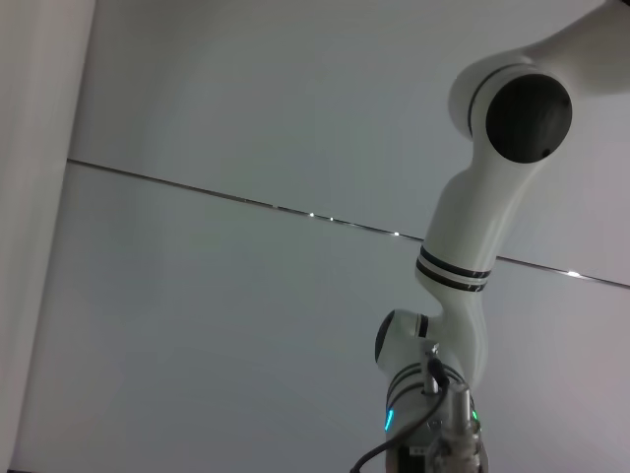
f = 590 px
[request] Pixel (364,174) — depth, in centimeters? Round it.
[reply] 74 centimeters
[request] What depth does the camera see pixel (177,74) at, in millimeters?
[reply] 686 millimeters
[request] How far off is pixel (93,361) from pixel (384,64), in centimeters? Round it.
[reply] 51 centimeters
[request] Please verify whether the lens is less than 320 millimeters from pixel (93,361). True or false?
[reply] false
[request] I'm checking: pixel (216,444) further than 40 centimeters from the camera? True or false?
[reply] true
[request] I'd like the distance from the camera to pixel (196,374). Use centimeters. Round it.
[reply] 78 centimeters
